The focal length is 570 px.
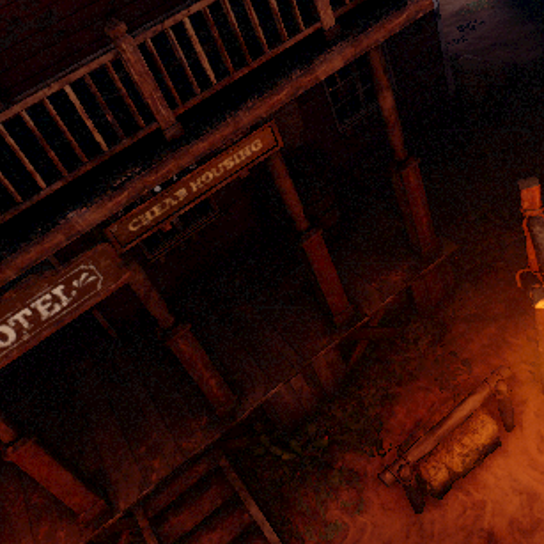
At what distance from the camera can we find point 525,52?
13090 mm

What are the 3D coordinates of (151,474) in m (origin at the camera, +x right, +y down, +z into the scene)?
(-1.53, 2.51, 7.47)

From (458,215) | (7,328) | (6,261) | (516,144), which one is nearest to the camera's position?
(6,261)

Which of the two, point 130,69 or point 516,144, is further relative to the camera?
point 516,144

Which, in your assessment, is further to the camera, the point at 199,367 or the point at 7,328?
the point at 199,367

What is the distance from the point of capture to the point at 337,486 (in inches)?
297

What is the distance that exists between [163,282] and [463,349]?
484 cm

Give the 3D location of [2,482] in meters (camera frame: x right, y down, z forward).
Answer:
(-3.75, 2.88, 8.24)

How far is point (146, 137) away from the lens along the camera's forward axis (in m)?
5.29

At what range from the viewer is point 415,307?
28.8 feet

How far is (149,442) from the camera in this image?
783 cm

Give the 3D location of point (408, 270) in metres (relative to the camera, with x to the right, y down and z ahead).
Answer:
(1.99, -0.07, 8.30)

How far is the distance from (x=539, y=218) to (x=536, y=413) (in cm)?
310

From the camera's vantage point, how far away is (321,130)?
977 centimetres

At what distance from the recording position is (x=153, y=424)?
8.01 m

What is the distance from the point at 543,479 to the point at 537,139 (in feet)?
21.7

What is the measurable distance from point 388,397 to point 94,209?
508 centimetres

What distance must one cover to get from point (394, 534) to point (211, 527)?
2187 mm

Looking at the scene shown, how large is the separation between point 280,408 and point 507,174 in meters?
6.14

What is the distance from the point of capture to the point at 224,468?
23.8ft

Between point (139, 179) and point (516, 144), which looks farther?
point (516, 144)

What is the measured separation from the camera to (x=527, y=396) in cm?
749

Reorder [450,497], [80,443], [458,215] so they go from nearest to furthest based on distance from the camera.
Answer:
[450,497] → [80,443] → [458,215]
